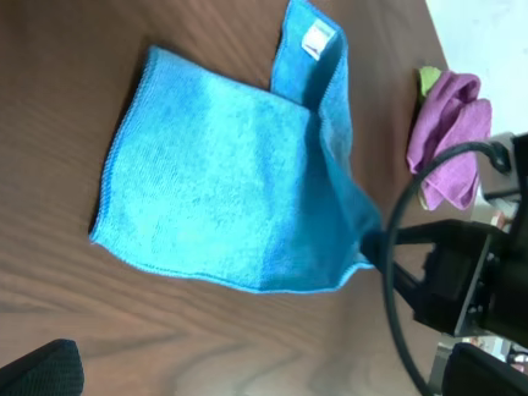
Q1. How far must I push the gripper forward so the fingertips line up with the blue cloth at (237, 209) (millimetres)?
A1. 232mm.

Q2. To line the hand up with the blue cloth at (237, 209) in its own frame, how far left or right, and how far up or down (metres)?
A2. Left 0.017m / down 0.066m.

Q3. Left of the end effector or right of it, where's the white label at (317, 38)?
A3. Right.

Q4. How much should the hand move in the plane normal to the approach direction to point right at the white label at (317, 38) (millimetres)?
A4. Right 55mm / up 63mm.

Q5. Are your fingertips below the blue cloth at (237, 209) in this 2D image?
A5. Yes.

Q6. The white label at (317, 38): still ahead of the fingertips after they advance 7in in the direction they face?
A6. Yes.

